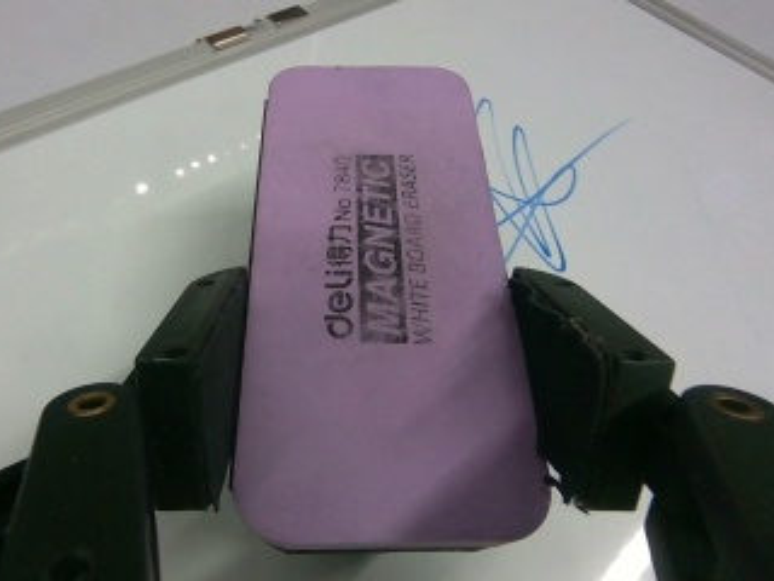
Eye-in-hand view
What does the purple eraser measure across? Tell me briefly. -> I'd say 44 millimetres.
